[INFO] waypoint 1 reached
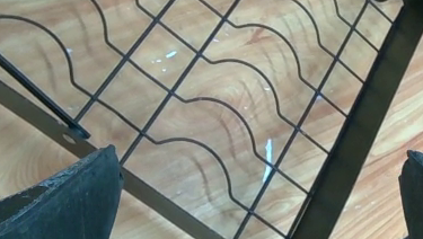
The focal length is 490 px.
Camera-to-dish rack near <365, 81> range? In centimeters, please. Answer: 39.3 cm.
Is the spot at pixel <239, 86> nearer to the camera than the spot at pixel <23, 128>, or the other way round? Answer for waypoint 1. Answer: The spot at pixel <23, 128>.
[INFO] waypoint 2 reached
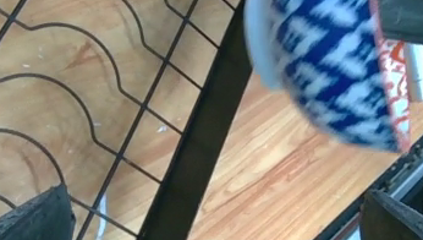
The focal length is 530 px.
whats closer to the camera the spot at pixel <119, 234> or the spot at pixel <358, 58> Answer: The spot at pixel <358, 58>.
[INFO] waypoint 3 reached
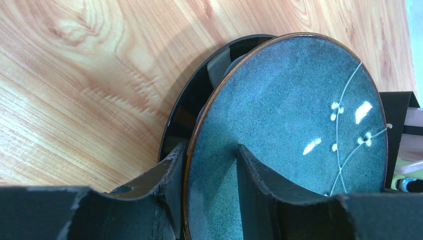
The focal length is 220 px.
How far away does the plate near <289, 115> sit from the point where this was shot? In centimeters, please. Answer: 16.9 cm.
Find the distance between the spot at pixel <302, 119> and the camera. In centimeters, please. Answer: 17.7 cm.
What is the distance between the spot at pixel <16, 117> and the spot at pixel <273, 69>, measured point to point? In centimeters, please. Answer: 15.4 cm.
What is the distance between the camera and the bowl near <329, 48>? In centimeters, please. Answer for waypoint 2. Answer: 18.6 cm.
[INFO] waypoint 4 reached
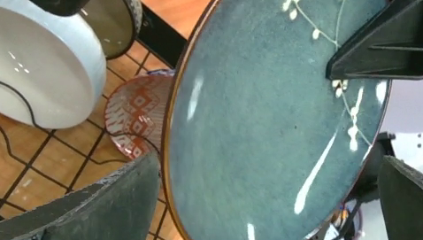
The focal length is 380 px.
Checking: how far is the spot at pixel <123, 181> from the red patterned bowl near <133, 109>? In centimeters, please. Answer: 30.8 cm.
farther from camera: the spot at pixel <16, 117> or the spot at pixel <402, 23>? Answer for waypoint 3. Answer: The spot at pixel <402, 23>.
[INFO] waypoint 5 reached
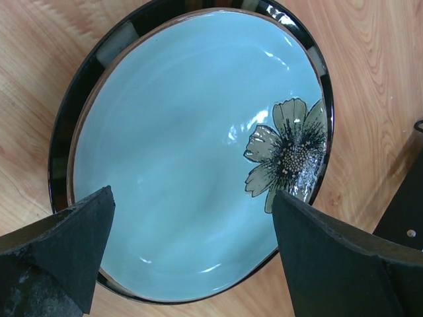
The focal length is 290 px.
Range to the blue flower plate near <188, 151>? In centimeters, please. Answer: 19.5 cm.
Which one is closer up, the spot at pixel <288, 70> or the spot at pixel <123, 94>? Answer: The spot at pixel <123, 94>.
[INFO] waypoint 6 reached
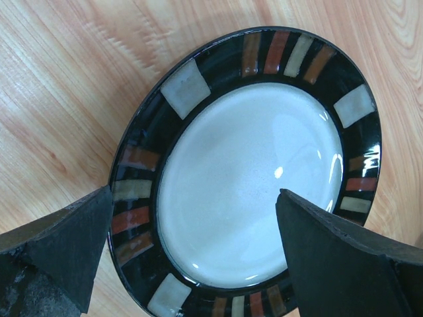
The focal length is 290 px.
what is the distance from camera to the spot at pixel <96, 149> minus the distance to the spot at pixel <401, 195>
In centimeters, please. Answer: -15.0 cm.
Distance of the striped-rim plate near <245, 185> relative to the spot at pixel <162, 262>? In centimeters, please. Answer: 8.0 cm.
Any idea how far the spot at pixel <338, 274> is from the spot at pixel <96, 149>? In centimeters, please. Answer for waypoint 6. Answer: 14.0 cm.
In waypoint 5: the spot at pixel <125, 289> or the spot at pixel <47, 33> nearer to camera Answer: The spot at pixel <47, 33>.
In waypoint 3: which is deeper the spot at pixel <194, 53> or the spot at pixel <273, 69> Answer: The spot at pixel <194, 53>.
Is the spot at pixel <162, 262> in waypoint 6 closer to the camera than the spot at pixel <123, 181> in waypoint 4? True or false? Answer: False.
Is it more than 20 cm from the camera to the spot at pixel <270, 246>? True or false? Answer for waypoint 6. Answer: True.
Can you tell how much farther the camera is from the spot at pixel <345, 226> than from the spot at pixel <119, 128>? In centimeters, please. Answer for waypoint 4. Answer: 20.6 cm.
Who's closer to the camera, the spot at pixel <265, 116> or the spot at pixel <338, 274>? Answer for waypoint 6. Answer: The spot at pixel <338, 274>.
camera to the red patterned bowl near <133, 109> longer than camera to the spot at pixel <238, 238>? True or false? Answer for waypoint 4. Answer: True.
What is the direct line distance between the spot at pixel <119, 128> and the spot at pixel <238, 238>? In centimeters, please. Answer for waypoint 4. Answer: 21.6 cm.
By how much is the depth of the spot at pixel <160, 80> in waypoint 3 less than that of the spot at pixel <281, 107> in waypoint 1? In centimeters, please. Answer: 22.1 cm.
